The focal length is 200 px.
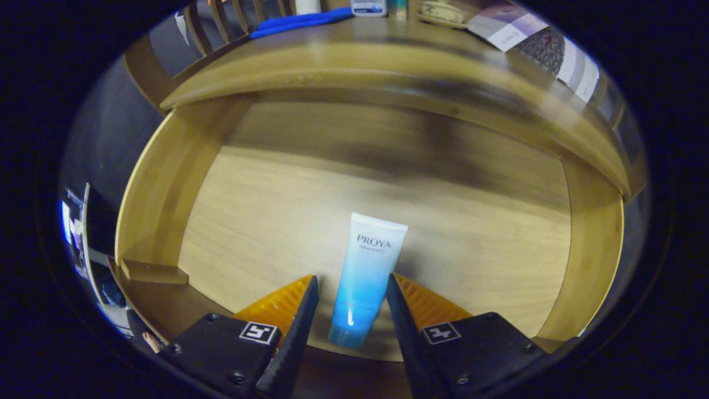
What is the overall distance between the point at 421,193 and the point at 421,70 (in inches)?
5.10

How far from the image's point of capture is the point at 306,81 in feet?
0.293

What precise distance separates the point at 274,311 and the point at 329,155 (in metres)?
0.171

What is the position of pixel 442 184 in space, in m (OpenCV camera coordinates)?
(0.086, -0.017, 0.180)

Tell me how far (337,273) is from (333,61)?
17.7cm

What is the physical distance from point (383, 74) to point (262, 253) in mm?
185

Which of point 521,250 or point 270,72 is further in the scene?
point 521,250

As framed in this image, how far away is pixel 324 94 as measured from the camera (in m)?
0.220

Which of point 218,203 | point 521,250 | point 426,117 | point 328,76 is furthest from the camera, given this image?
point 426,117

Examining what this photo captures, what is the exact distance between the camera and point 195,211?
7.12 inches

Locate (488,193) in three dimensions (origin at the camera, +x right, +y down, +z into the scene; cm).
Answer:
(13.9, -0.7, 17.2)

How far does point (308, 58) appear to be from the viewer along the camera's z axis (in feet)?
0.297

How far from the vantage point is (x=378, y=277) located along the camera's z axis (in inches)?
4.89

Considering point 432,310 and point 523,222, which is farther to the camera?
point 523,222

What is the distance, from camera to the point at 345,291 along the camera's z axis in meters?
0.124

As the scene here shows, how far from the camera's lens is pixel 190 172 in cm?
17.1

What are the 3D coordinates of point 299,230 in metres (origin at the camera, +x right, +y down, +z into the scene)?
(-0.050, 0.032, 0.173)

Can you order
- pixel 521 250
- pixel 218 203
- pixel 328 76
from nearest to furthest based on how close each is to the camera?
pixel 328 76 → pixel 521 250 → pixel 218 203

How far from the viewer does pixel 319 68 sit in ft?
0.270

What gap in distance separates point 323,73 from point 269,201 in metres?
0.147

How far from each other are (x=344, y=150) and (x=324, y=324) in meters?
0.195

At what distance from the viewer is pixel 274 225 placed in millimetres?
175

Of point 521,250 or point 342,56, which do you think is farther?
point 521,250
